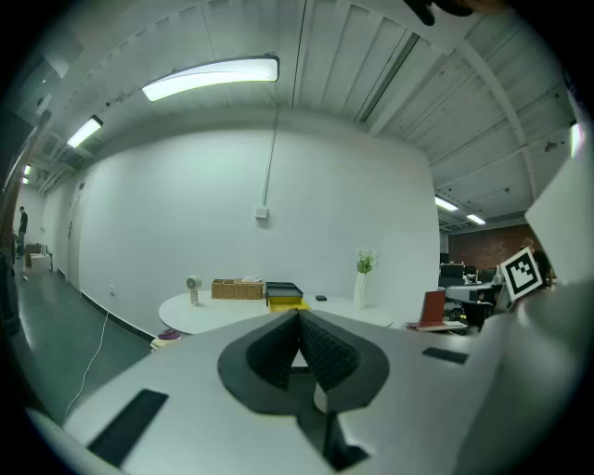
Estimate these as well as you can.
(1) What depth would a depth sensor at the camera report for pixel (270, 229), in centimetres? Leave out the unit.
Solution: 108
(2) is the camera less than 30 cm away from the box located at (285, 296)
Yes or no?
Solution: no
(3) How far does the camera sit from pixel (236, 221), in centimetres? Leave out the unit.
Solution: 107
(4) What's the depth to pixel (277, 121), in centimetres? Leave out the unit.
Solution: 124
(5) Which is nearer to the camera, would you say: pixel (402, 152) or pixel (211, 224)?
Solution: pixel (211, 224)
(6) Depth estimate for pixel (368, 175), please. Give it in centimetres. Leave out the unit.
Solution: 123
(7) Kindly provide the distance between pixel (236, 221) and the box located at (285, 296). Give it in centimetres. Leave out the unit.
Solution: 70
